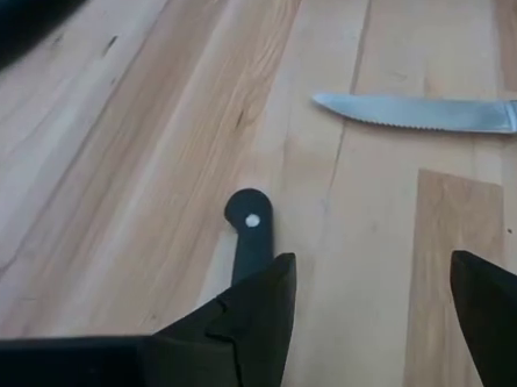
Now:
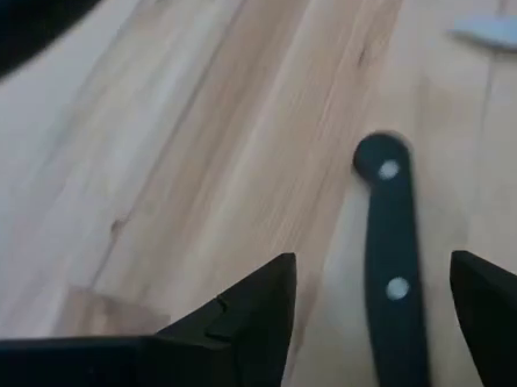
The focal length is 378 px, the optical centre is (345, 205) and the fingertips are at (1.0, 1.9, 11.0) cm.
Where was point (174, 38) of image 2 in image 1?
[63, 91]
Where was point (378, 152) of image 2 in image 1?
[246, 204]
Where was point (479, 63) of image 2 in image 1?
[334, 129]
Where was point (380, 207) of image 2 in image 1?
[244, 250]
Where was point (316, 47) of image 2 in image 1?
[201, 107]
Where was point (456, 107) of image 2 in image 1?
[313, 165]
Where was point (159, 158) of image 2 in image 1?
[44, 208]
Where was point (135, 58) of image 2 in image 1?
[19, 108]
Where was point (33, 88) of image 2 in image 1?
out of view
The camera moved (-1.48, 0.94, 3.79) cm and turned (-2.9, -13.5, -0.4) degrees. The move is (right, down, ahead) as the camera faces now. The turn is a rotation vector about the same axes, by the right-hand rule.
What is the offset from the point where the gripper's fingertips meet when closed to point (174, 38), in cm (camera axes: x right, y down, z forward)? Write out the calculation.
Same point in image 1: (63, 91)
Lens distortion: small
With the camera's turn undone = (63, 91) rotated by (2.9, 13.5, 0.4) degrees = (181, 85)
Parallax in y = 85 - 38 = 47 px
Pixels from centre = 85 - 205 = -120 px
Depth = (focal length * move down - pixels from centre * move ahead) / parallax = (378 * 0.94 - (-120) * 3.79) / 47 = (355.32 - (-454.8)) / 47 = 810.12 / 47 = 17.2 cm
Right of the camera: about -7.9 cm
Down from the camera: about -7.7 cm
From the fingertips = (right, down, depth) - fingertips = (-7.9, -7.7, 17.2) - (1.0, 1.9, 11.0) = (-8.9, -9.6, 6.2) cm
Between the fingers? no
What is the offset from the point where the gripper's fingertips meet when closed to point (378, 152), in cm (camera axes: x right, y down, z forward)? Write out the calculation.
Same point in image 1: (246, 204)
Lens distortion: small
With the camera's turn undone = (246, 204) rotated by (2.9, 13.5, 0.4) degrees = (337, 185)
Parallax in x = 337 - 378 = -41 px
Pixels from centre = 337 - 345 = -8 px
Depth = (focal length * move right - pixels from centre * move ahead) / parallax = (378 * (-1.48) - (-8) * 3.79) / (-41) = (-559.44 - (-30.32)) / (-41) = -529.12 / (-41) = 12.9 cm
Right of the camera = (x - centre x) * depth / focal length = (378 - 345) * 12.9 / 378 = 1.1 cm
Down from the camera = (y - centre y) * depth / focal length = (152 - 205) * 12.9 / 378 = -1.8 cm
From the fingertips = (right, down, depth) - fingertips = (1.1, -1.8, 12.9) - (1.0, 1.9, 11.0) = (0.1, -3.7, 1.9) cm
Between the fingers? no
